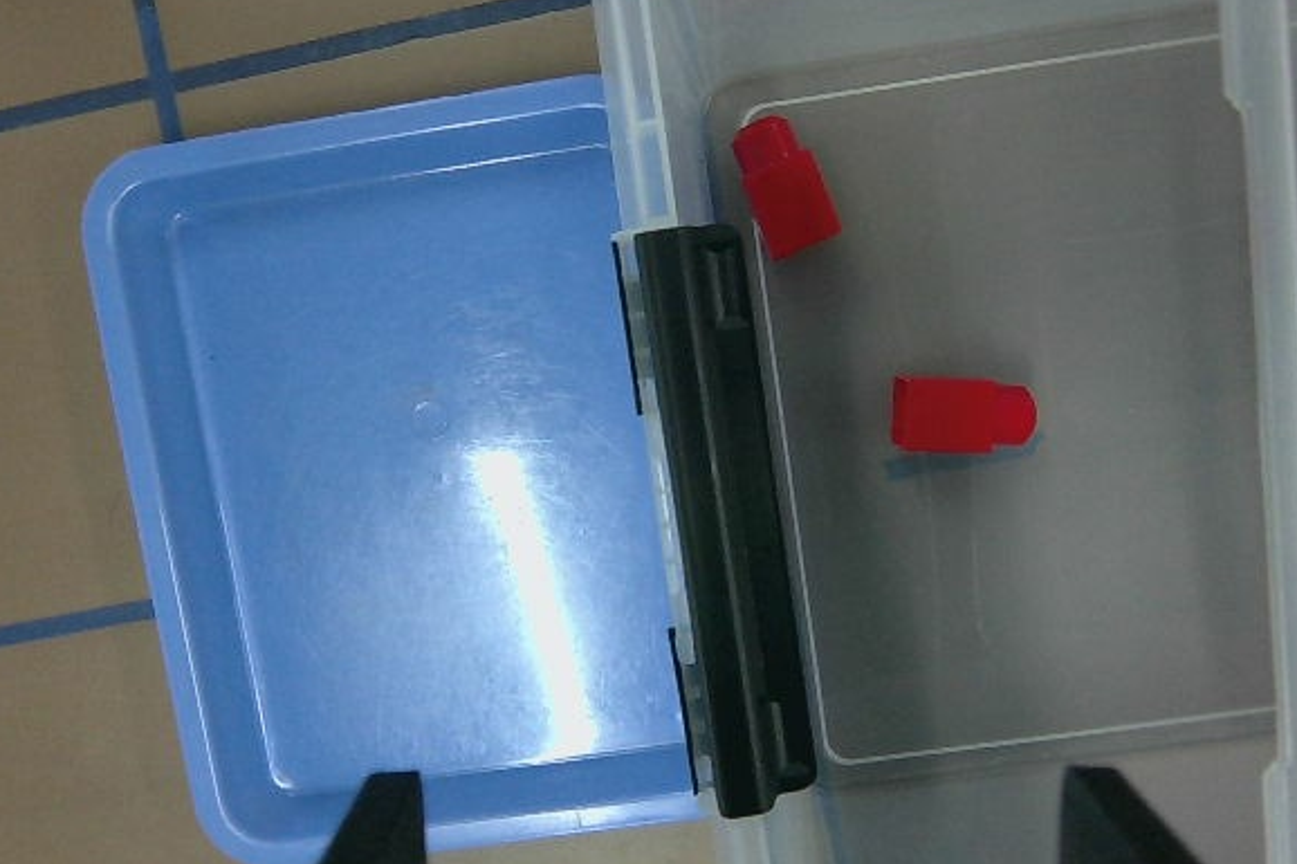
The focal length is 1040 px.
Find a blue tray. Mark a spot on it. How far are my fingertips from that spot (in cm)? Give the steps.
Where the fingertips would meet: pixel (747, 778), depth ~ 16.0 cm
Blue tray: pixel (360, 317), depth ~ 48.3 cm
Ahead = object depth - fingertip depth = 48.3 - 16.0 = 32.3 cm
Right of the fingertips ~ -15.7 cm
Down from the fingertips ~ -9.7 cm
Distance = sqrt(ahead**2 + right**2 + down**2) = sqrt(32.3**2 + (-15.7)**2 + (-9.7)**2) = 37.2 cm
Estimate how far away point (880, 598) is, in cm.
48.2
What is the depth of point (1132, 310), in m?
0.465
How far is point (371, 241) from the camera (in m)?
0.480
